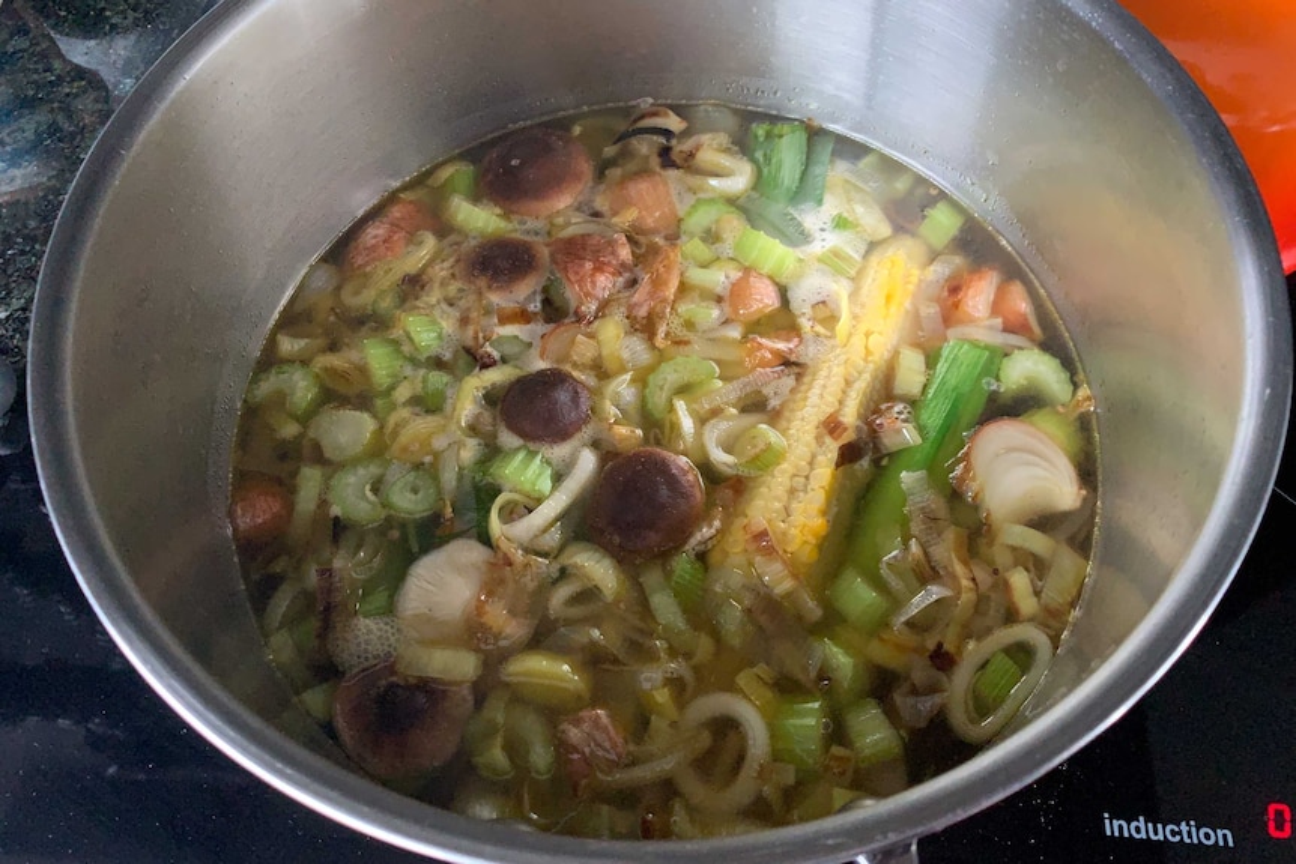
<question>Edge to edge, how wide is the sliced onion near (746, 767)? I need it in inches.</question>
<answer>approx. 1.2 in</answer>
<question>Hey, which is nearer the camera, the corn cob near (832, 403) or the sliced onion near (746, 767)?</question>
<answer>the sliced onion</answer>
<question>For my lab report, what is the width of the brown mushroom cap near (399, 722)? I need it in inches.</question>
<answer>approx. 1.3 in</answer>
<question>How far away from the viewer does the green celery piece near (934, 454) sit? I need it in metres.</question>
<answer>approx. 0.417 m</answer>
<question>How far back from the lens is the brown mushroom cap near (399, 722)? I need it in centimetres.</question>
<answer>approx. 37.0 cm</answer>
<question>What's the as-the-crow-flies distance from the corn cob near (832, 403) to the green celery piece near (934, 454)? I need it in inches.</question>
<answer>approx. 1.3 in</answer>
